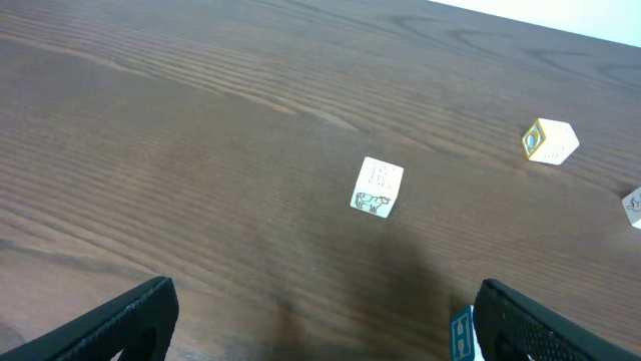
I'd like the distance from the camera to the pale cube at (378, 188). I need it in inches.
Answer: The camera is 9.1 in from the pale cube at (378, 188).
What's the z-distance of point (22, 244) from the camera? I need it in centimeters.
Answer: About 20.9 cm from the camera.
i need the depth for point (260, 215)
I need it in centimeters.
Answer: Approximately 24.0 cm.
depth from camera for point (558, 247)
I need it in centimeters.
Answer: That's 25.1 cm.
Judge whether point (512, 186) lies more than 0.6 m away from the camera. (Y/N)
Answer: N.
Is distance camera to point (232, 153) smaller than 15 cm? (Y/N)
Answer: N.
